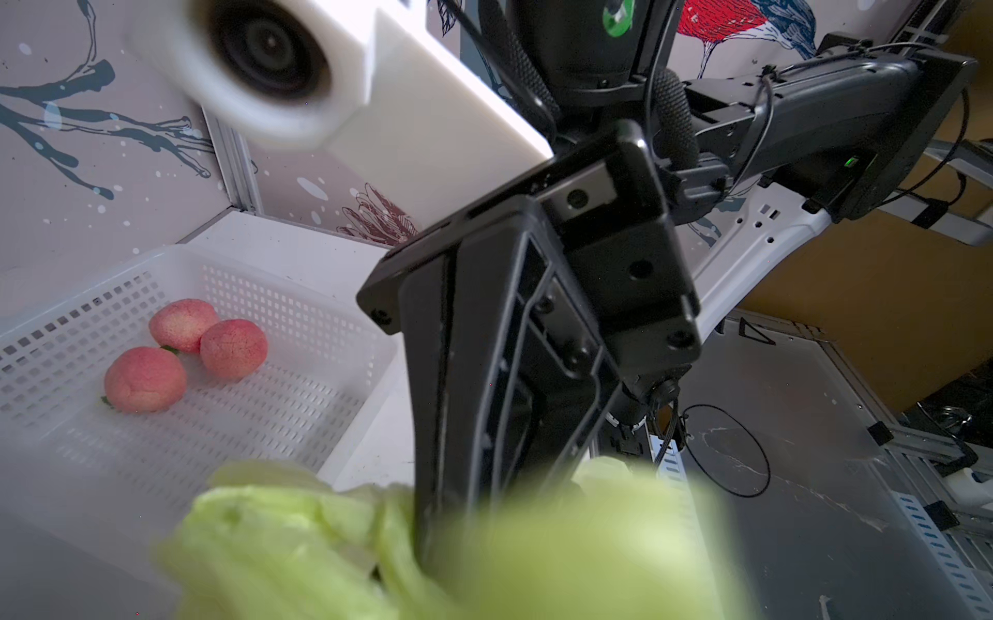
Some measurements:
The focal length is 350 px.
**Camera view: the blurred bag at [563, 547] left or right of the gripper?**
right

**Is 20 cm more than the distance from the fingertips to the white basket at [295, 319]? True or false?**
false

